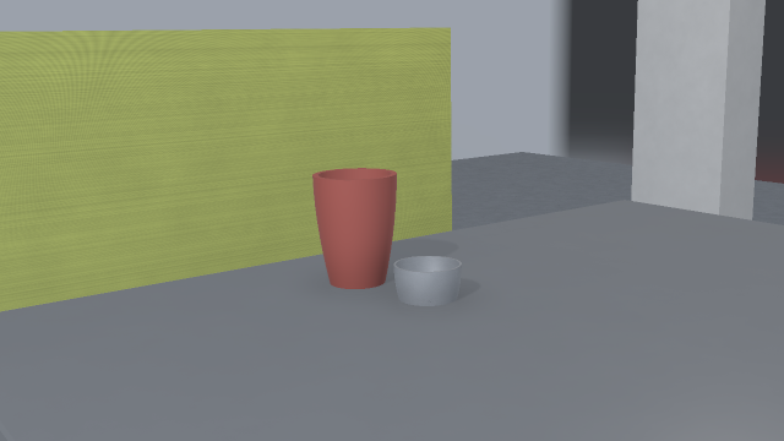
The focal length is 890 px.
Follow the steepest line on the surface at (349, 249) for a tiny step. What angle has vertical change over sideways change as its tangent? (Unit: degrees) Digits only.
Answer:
81
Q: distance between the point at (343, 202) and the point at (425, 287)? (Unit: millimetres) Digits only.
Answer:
92
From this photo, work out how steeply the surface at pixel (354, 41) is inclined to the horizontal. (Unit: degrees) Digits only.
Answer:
90
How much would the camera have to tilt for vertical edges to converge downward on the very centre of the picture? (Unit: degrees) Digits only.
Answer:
79
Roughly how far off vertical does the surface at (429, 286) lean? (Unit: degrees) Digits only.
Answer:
6
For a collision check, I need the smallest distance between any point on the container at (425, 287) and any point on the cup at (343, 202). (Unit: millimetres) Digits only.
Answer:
21
